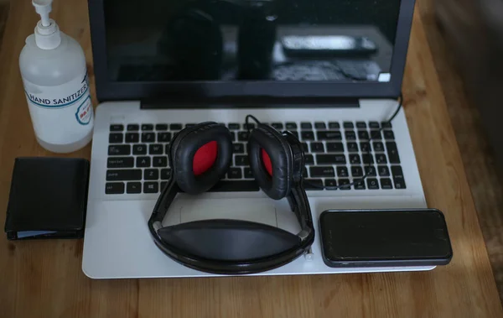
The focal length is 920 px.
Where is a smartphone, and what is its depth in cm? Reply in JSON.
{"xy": [385, 237], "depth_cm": 102.3}
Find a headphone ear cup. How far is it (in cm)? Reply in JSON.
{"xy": [271, 161], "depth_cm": 100.5}
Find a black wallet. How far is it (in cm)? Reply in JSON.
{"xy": [47, 198], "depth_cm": 102.7}
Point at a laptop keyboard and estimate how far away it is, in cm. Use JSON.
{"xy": [316, 139], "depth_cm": 111.4}
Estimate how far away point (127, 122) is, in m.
1.11
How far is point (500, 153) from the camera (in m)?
1.11
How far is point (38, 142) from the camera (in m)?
1.11
